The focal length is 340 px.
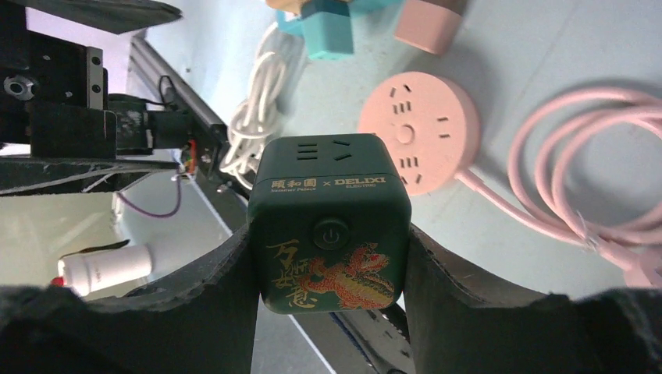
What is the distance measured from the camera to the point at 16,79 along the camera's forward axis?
209 mm

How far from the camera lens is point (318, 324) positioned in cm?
41.4

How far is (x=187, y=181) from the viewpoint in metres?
0.611

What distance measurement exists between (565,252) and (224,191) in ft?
1.463

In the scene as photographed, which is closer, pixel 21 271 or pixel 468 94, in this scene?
pixel 468 94

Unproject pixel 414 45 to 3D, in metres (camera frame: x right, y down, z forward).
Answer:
(0.064, -0.114, 0.269)

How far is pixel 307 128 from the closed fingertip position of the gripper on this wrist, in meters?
0.261

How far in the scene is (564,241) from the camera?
0.222m

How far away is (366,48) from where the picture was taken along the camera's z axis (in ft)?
1.066

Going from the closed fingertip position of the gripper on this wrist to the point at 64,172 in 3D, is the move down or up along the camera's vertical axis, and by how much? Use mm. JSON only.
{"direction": "up", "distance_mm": 27}

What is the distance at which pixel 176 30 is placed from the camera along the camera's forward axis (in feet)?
1.899

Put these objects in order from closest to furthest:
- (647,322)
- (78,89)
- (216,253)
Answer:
(647,322), (216,253), (78,89)

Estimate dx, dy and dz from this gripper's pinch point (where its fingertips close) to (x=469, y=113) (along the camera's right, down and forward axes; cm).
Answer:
(10.2, -7.4, 10.2)

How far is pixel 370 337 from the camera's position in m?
0.363

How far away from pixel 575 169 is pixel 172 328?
256 millimetres

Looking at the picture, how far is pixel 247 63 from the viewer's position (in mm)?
454

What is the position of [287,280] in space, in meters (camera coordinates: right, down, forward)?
(-0.017, 0.034, 0.120)

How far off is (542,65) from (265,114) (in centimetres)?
28.4

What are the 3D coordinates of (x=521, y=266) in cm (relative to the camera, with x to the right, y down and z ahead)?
(14.4, 6.0, 25.5)

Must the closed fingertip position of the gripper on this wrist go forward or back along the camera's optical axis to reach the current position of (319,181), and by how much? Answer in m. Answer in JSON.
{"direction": "back", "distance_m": 0.035}

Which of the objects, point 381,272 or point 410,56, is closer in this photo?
point 381,272

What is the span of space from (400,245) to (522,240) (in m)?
0.184

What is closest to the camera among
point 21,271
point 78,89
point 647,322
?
point 647,322

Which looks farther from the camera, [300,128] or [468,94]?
[300,128]

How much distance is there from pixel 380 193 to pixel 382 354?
30.3 cm

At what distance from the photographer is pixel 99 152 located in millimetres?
243
